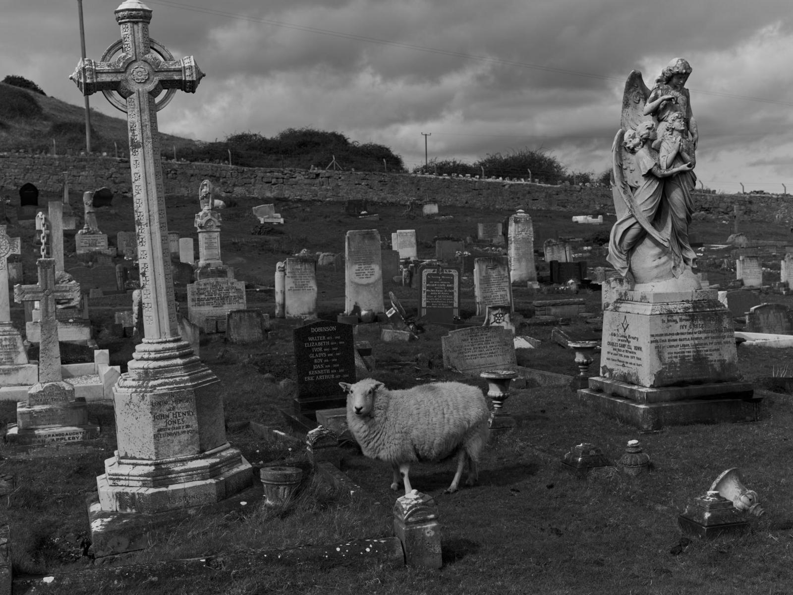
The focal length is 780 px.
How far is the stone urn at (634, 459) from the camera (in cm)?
760.9
